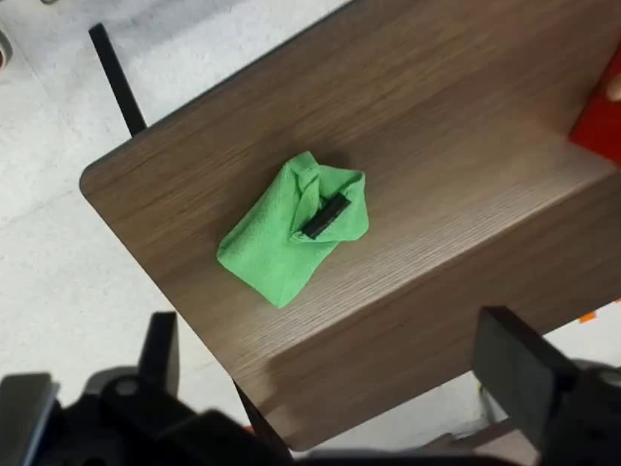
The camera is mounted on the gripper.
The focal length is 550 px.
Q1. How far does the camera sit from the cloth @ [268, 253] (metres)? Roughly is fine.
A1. Roughly 0.55 metres.

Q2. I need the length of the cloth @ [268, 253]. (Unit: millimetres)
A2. It measures roughly 153 millimetres.

